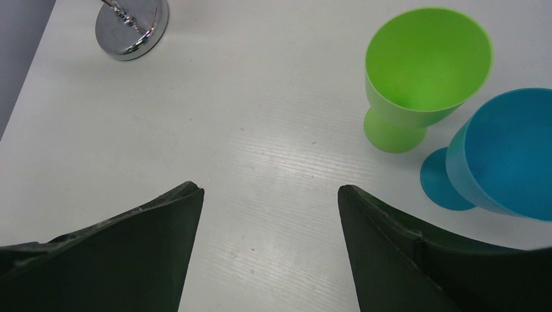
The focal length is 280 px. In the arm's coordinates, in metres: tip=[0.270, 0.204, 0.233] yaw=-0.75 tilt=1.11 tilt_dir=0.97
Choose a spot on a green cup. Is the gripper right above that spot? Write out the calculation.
Green cup: at (430, 48)
Going straight down, the gripper lands at: (322, 205)
Offset right in the image ≈ 0.110 m
Offset up in the image ≈ 0.122 m
Image right, in the arm's axes = (cos(yaw), sin(yaw)) = (cos(-0.75), sin(-0.75)) = (0.732, -0.682)
Image up, in the arm's axes = (-sin(yaw), cos(yaw)) = (0.682, 0.732)
Move = offset right · image right + offset up · image up = 0.110 · (0.732, -0.682) + 0.122 · (0.682, 0.732) = (0.164, 0.014) m
New position = tip + move = (0.270, 0.204) + (0.164, 0.014) = (0.434, 0.218) m
Distance to move = √(0.164² + 0.014²) = 0.165 m
Lined up (within 0.02 m)? 0.165 ≥ 0.02, so no
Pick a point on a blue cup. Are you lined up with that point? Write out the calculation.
Blue cup: at (489, 173)
Going straight down, the gripper lands at: (322, 205)
Offset right in the image ≈ 0.167 m
Offset up in the image ≈ 0.026 m
Image right, in the arm's axes = (cos(yaw), sin(yaw)) = (cos(-0.75), sin(-0.75)) = (0.732, -0.682)
Image up, in the arm's axes = (-sin(yaw), cos(yaw)) = (0.682, 0.732)
Move = offset right · image right + offset up · image up = 0.167 · (0.732, -0.682) + 0.026 · (0.682, 0.732) = (0.140, -0.095) m
New position = tip + move = (0.270, 0.204) + (0.140, -0.095) = (0.410, 0.109) m
Distance to move = √(0.140² + (-0.095)²) = 0.169 m
Lined up (within 0.02 m)? 0.169 ≥ 0.02, so no
